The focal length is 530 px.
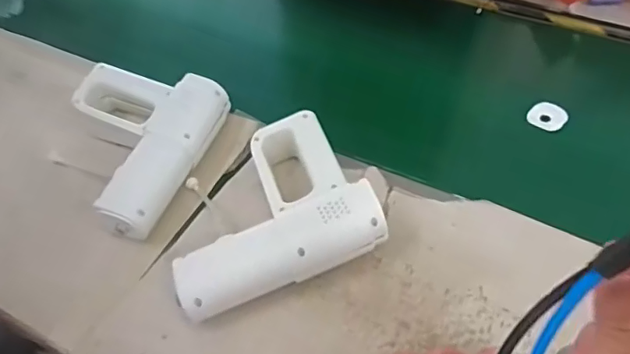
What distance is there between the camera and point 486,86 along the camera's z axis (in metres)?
0.918

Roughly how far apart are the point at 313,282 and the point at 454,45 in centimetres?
54.1

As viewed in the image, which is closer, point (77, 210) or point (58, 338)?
point (58, 338)

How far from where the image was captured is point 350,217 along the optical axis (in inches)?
20.34

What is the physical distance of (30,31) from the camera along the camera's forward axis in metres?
1.294

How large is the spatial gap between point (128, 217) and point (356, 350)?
275 mm

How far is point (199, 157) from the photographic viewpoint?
0.645 metres

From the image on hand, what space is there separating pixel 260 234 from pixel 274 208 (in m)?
0.043

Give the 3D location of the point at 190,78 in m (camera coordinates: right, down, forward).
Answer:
(-0.155, -0.123, 0.664)

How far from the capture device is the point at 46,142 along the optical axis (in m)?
0.676

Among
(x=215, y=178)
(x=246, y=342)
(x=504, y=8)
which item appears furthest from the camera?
(x=504, y=8)

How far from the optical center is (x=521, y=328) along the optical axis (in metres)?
0.179

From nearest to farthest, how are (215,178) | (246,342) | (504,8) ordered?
(246,342), (215,178), (504,8)

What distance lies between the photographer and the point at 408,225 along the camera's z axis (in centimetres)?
57.7

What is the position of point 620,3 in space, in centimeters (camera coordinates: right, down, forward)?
(48.3, -27.4, 83.2)

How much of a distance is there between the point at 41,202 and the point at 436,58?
63.6 centimetres

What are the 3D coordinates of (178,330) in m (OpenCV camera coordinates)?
(-0.134, 0.151, 0.523)

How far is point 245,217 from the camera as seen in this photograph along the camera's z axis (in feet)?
1.971

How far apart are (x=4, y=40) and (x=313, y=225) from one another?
0.683 meters

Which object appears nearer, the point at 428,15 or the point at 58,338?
the point at 58,338

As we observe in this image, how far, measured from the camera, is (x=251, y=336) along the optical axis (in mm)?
505

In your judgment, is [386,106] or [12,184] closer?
[12,184]

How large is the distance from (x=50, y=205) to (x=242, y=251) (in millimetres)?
320
